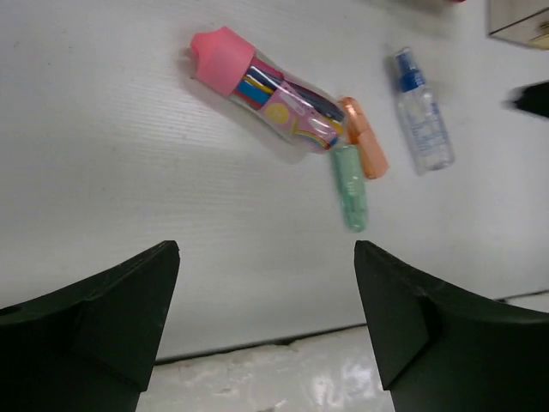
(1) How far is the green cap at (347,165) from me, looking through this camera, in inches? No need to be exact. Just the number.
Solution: 12
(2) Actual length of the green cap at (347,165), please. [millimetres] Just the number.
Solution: 84
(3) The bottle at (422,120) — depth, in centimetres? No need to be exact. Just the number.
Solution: 35
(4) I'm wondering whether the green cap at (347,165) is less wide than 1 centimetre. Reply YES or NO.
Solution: NO.
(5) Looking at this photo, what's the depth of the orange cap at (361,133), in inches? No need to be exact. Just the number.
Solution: 13
